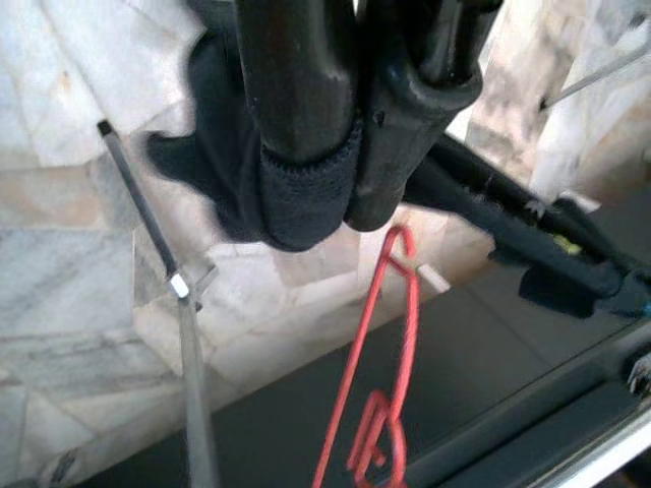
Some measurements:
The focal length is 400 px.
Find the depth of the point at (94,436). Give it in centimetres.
About 110.1 centimetres.
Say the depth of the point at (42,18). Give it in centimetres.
Looks like 64.6 centimetres.
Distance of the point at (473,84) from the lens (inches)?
Somewhere near 2.5 inches.
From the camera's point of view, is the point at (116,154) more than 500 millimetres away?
Yes
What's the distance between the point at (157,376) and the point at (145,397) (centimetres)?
Around 7.7 centimetres, point to point.
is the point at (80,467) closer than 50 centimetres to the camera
No
